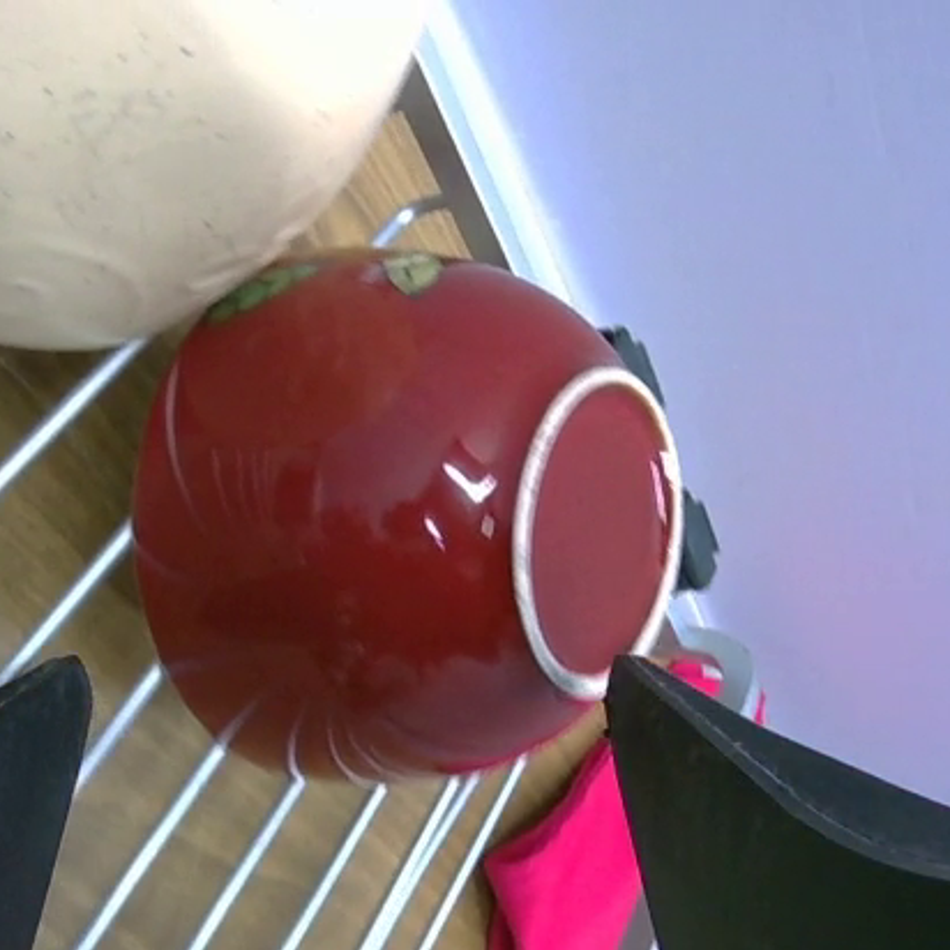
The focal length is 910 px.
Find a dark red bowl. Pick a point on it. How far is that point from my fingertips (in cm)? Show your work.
Where the fingertips would meet: pixel (342, 678), depth ≈ 14.9 cm
Dark red bowl: pixel (406, 519), depth ≈ 14.3 cm
Forward = object depth - fingertip depth = 14.3 - 14.9 = -0.6 cm
Right of the fingertips ≈ 1.0 cm
Down from the fingertips ≈ -2.6 cm
Total distance = √(forward² + right² + down²) = √((-0.6)² + 1.0² + (-2.6)²) = 2.8 cm
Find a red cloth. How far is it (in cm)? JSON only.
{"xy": [566, 877], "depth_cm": 32.9}
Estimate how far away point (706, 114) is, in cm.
28.9
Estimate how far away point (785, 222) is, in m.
0.303
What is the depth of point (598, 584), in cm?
16.1
